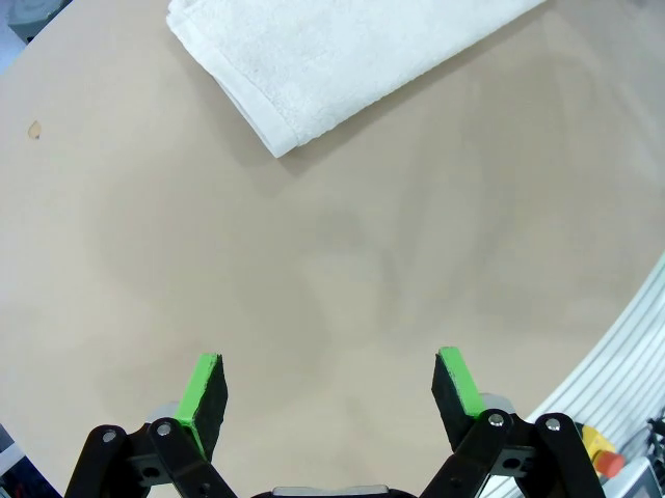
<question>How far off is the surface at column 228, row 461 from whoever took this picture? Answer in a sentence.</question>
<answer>Measured from the camera, the surface at column 228, row 461 is 0.278 metres away.</answer>
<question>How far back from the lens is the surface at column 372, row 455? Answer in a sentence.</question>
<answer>The depth at the surface at column 372, row 455 is 0.287 metres.</answer>
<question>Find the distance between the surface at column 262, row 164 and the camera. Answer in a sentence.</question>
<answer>The depth at the surface at column 262, row 164 is 0.268 metres.</answer>
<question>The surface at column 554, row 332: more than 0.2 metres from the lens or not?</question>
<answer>yes</answer>
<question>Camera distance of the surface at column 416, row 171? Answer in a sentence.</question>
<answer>The surface at column 416, row 171 appears at a camera distance of 0.277 metres.</answer>
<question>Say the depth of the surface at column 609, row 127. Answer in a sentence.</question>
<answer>The camera is separated from the surface at column 609, row 127 by 0.290 metres.</answer>
